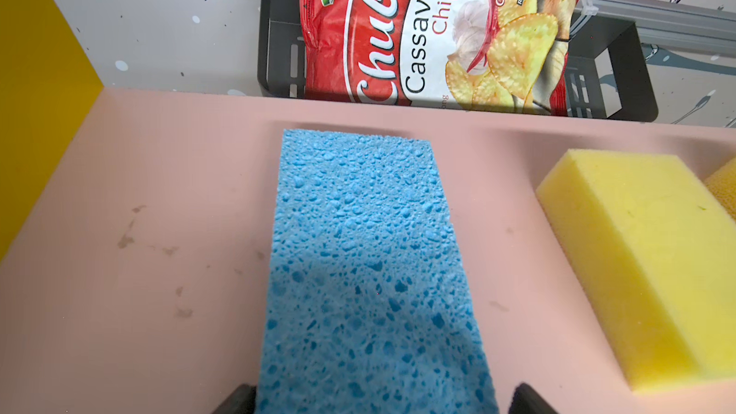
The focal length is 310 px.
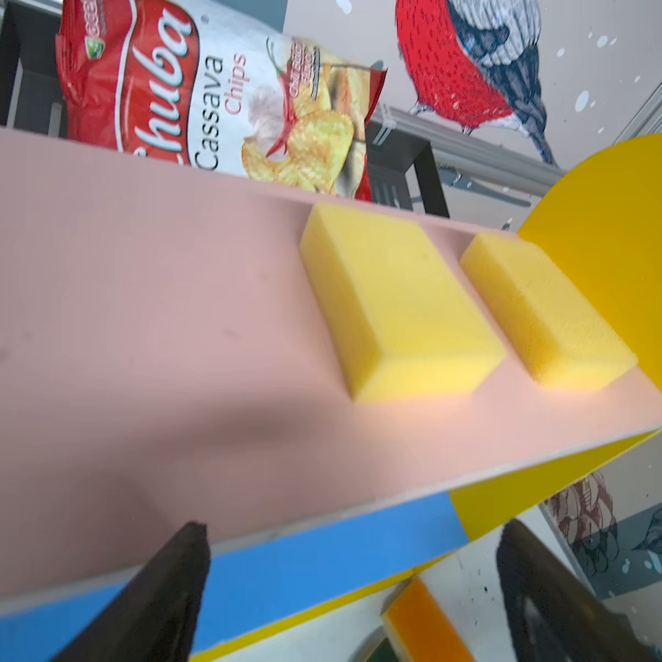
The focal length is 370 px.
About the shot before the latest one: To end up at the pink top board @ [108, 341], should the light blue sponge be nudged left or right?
left

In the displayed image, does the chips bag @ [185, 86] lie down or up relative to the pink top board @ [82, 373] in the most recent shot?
up

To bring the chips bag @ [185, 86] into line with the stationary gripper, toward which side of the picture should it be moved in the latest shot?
right

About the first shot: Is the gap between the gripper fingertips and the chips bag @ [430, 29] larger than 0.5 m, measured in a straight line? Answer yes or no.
no

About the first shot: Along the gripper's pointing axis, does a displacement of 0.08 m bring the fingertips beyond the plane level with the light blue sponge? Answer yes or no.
yes

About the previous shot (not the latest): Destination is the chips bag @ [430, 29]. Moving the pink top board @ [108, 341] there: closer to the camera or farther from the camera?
farther

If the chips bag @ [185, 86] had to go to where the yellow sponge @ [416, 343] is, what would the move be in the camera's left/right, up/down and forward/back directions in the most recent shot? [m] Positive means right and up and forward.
(0.160, -0.185, -0.149)

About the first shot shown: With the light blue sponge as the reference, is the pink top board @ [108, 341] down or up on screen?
down

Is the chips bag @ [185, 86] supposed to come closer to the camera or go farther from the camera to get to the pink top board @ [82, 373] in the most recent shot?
closer

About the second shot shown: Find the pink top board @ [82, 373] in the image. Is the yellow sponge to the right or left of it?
right

